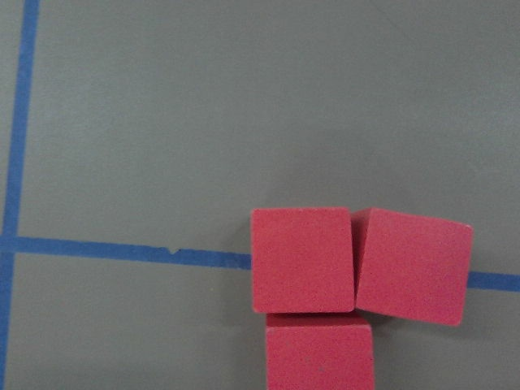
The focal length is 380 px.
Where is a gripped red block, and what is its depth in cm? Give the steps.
Location: (302, 264)
Edges: (301, 208), (303, 312)
Apparent span = sqrt((303 - 301)**2 + (312 - 208)**2) = 104 px
Physical span ~ 5.0 cm
Distance = focal length * physical span / apparent span = 380 * 5.0 / 104 = 18.3 cm
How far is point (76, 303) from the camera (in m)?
0.23
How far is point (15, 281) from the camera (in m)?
0.23
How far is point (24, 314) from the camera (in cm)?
23.2
